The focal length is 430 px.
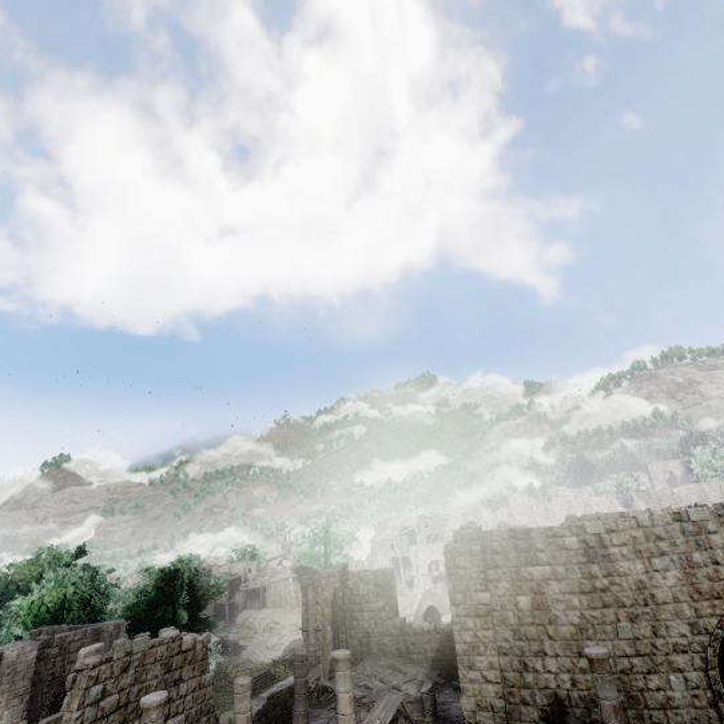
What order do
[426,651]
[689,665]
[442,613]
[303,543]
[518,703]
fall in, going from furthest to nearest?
[303,543]
[442,613]
[426,651]
[518,703]
[689,665]

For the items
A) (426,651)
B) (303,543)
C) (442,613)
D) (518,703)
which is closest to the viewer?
(518,703)

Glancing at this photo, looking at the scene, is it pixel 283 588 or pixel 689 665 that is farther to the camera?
pixel 283 588

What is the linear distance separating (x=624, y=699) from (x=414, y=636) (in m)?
13.2

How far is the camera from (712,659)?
11.6m

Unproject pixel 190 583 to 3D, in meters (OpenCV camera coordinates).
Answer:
(-12.88, 16.83, 33.19)

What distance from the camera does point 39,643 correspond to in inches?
861

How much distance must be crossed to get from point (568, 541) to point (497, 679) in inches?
185

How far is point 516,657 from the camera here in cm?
1334

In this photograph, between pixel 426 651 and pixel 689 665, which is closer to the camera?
pixel 689 665

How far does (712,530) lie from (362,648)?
19.0 m

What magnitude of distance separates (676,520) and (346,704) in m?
11.2

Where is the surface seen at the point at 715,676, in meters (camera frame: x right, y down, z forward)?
(9.77, 8.70, 11.48)

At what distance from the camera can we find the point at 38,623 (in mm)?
30997

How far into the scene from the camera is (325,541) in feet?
243

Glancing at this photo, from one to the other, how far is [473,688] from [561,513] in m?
50.1

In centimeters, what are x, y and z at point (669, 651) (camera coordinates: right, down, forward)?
(889, 835, 1203)

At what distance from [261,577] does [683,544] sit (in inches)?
3040

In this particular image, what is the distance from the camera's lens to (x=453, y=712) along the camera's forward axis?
17.8 meters

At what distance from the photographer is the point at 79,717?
38.0ft

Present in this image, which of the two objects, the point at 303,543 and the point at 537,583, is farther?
the point at 303,543

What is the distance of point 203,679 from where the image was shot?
15385 mm

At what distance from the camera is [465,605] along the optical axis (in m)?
14.0
